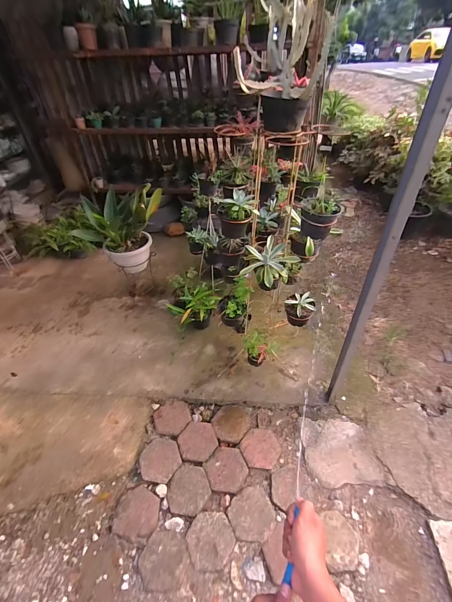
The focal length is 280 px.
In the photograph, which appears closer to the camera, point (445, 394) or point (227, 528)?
point (227, 528)

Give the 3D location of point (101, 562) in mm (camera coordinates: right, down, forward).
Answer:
(-504, 1054, 1143)

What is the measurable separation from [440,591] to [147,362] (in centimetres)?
167.4

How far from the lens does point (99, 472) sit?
137.7cm

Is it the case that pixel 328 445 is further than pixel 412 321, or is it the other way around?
pixel 412 321

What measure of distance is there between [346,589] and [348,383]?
0.878m

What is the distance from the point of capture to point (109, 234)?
6.129 feet

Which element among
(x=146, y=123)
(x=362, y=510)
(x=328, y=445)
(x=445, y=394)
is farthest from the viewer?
(x=146, y=123)

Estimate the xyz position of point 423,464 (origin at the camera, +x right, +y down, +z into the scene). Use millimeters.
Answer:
(939, 781, 1349)

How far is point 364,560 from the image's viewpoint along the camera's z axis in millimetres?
1143

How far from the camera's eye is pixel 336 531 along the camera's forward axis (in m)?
1.178

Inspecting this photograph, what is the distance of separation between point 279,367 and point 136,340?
100.0 cm

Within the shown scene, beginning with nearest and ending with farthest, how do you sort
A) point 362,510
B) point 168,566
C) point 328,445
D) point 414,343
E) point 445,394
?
point 168,566 < point 362,510 < point 328,445 < point 445,394 < point 414,343

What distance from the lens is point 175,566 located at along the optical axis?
112.1 centimetres

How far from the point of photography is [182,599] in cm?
105.5

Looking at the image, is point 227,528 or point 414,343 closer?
point 227,528

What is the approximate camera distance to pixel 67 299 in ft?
7.790

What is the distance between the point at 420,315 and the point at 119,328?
2238 millimetres

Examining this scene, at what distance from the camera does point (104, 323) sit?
7.085 ft

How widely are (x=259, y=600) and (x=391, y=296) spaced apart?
2290mm

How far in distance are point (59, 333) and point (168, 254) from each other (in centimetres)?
126.2

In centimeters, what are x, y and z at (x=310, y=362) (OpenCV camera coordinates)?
(53.1, 38.9, 178.1)

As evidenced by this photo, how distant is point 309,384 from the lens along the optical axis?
1.695m
